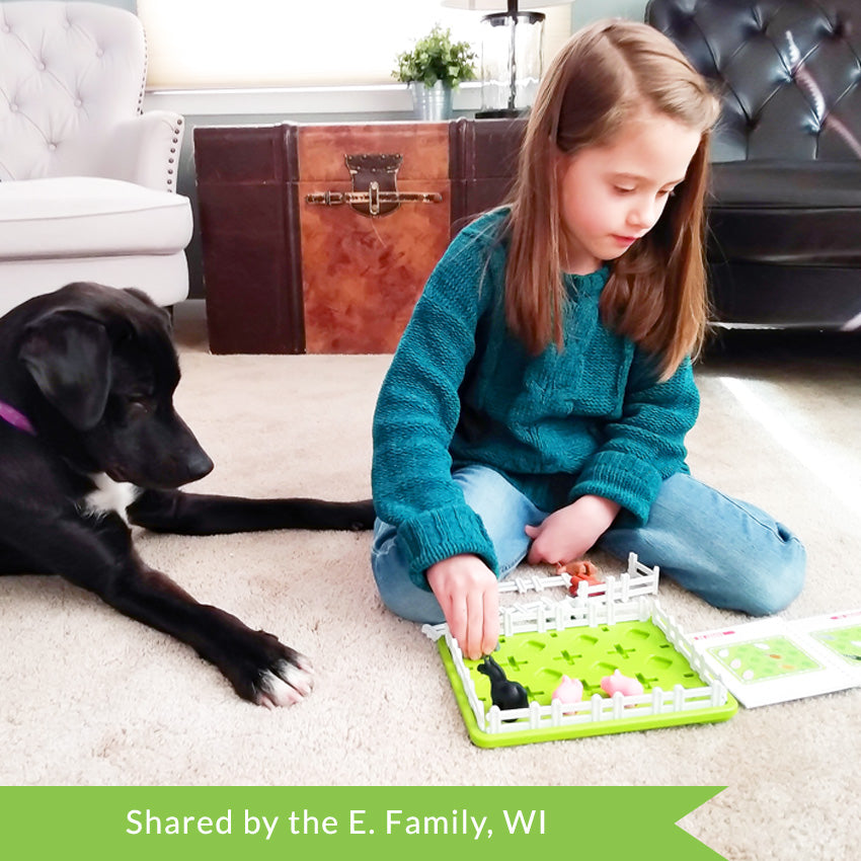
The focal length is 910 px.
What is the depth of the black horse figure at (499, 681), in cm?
84.8
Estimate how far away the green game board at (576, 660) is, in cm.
88.8
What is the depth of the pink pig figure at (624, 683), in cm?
85.4
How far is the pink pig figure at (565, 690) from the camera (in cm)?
84.1
